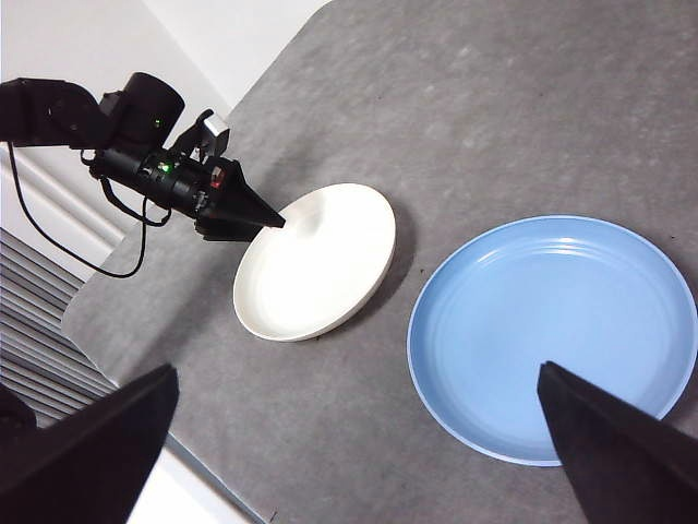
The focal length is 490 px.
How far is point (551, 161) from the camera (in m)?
0.472
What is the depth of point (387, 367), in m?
0.426
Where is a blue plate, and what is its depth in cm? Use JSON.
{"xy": [575, 292], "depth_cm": 38.0}
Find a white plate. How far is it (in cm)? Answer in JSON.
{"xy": [309, 273], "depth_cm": 52.8}
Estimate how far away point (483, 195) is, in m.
0.487
